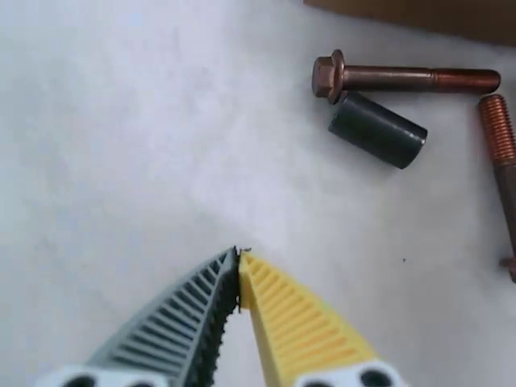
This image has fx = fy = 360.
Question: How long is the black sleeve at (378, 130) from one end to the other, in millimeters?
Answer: About 35 mm, I think.

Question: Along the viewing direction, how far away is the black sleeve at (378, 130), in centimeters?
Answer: I'd say 14.0 cm.

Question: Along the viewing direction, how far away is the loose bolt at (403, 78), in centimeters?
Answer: Around 14.7 cm.

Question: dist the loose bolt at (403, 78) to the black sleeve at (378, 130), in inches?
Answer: Around 1.0 in.

